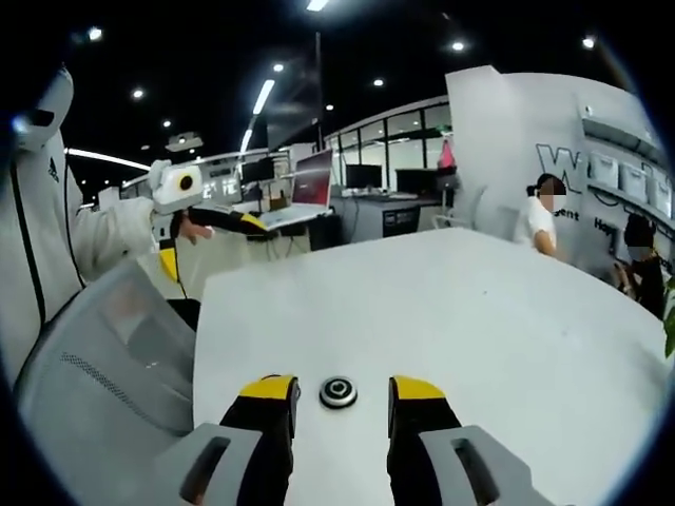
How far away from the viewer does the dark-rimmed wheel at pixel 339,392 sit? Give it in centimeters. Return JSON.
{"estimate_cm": 22.0}

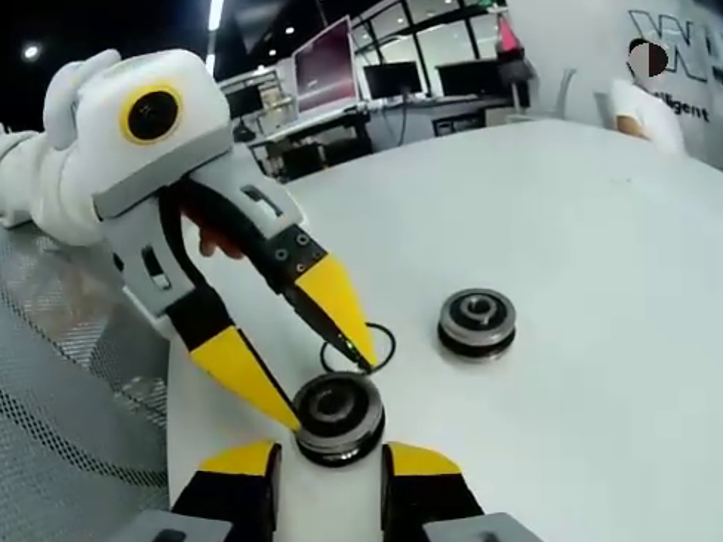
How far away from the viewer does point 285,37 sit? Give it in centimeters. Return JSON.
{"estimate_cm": 378.7}

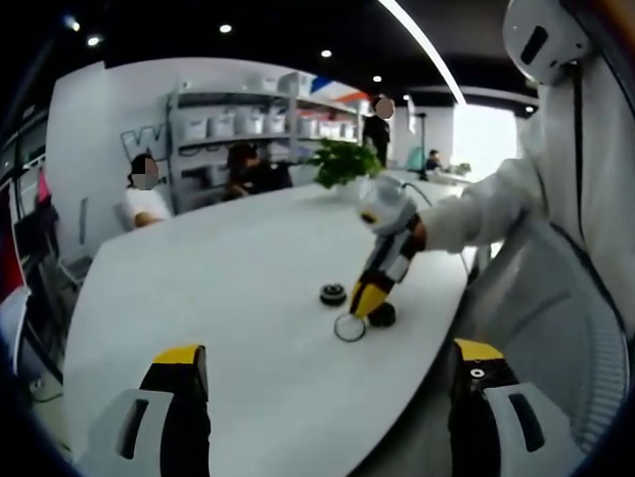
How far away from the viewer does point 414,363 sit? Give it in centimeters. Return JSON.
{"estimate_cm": 21.5}

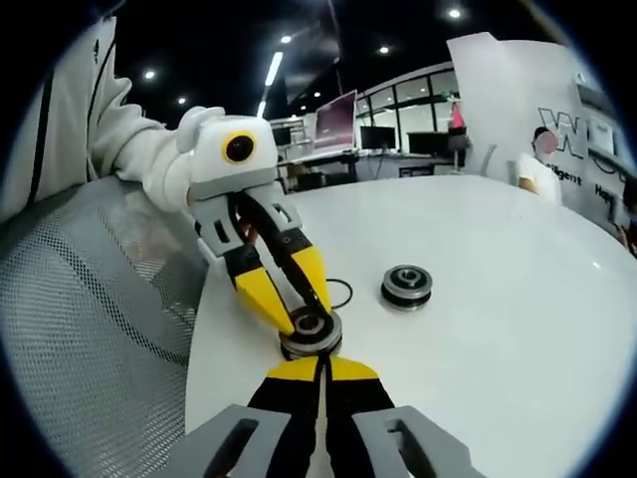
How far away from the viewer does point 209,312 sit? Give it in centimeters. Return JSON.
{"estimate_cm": 17.5}

